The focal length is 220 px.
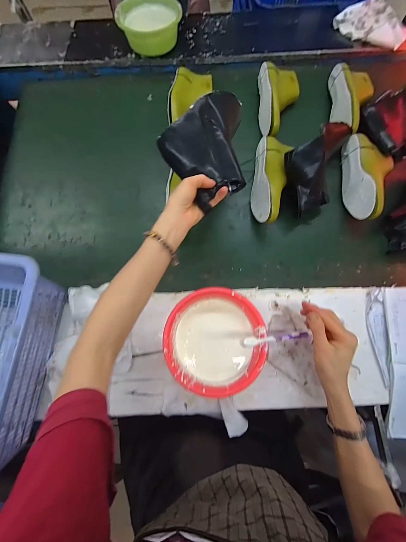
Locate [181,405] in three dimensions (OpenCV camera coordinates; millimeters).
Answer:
(-44, 276, 451)

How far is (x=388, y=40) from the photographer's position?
0.679m

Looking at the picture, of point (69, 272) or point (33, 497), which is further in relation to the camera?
point (69, 272)

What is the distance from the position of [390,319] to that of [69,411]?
0.599 meters

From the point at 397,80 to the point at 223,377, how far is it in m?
1.049

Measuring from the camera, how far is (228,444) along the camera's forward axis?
0.451 m

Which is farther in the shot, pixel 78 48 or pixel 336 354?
pixel 78 48

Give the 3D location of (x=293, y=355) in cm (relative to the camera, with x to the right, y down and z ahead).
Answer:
(19.5, 18.1, 47.1)

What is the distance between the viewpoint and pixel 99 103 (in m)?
0.702

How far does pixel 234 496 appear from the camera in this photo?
0.292 meters

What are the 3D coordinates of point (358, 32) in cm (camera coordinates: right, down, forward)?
(50.3, -76.9, 71.1)

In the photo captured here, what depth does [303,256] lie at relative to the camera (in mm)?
559

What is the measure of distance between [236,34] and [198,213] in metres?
0.734

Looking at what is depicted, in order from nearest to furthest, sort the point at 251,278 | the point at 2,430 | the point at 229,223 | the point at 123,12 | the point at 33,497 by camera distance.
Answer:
the point at 33,497 < the point at 2,430 < the point at 251,278 < the point at 229,223 < the point at 123,12

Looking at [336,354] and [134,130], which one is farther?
[134,130]

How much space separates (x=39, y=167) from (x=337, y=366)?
856 mm

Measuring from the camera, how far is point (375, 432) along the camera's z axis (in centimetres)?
45.8

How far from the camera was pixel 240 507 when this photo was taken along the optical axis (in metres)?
0.266

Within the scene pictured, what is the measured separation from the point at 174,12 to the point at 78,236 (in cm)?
71.6

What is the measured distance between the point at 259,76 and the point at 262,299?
2.219ft

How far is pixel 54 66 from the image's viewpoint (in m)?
0.702

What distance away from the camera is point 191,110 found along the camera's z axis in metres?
0.387

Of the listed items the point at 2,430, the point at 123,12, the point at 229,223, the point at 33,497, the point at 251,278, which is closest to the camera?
the point at 33,497
